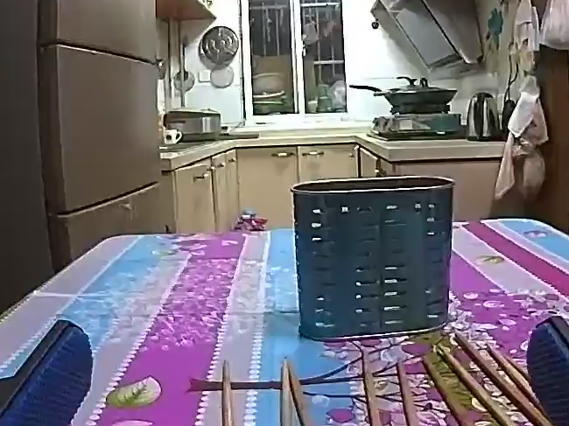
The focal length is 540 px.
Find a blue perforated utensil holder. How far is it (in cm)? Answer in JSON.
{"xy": [368, 241], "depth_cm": 46.9}
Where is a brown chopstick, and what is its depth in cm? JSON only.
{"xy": [407, 400], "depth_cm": 36.0}
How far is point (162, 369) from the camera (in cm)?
42.6
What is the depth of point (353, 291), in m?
0.476
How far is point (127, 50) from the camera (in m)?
1.317
